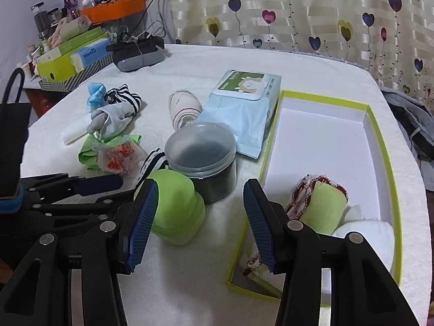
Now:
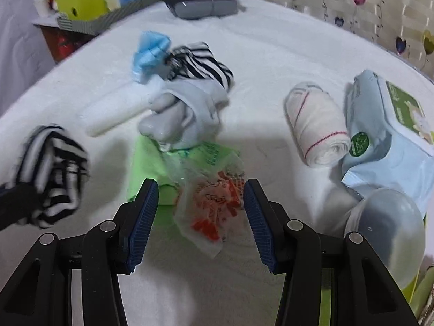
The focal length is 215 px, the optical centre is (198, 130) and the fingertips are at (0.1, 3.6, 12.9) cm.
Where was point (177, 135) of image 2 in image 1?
[103, 130]
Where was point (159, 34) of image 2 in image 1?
[98, 83]
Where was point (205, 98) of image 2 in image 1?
[117, 110]
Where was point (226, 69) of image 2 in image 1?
[137, 96]
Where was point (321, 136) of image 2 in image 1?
[175, 114]
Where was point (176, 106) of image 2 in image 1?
[100, 114]
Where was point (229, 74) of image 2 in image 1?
[138, 98]
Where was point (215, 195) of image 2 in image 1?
[114, 150]
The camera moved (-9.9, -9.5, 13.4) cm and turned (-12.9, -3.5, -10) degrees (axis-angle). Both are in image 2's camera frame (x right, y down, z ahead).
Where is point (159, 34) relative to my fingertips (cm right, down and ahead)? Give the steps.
In image 1: (98, 83)
Lens distortion: too large to triangulate
Estimated depth ≈ 19.9 cm
Right of the camera ≈ -4.0 cm
Down from the camera ≈ -9.6 cm
Offset = (right, down, depth) − fingertips = (-4.0, -9.6, 19.9) − (0.1, 3.6, 12.9) = (-4.1, -13.2, 7.0) cm
Would closing now pinch that exact spot? no
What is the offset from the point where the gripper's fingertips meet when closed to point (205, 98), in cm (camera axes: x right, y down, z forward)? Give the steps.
In image 1: (117, 110)
Lens distortion: too large to triangulate
Estimated depth ≈ 16.7 cm
Right of the camera = (x − centre x) × depth ÷ focal length = (205 − 198) × 16.7 ÷ 215 = 0.5 cm
Down from the camera = (y − centre y) × depth ÷ focal length = (98 − 130) × 16.7 ÷ 215 = -2.5 cm
Offset = (right, down, depth) − fingertips = (0.5, -2.5, 16.7) − (0.1, 3.6, 12.9) = (0.4, -6.1, 3.8) cm
Would closing now pinch that exact spot? no
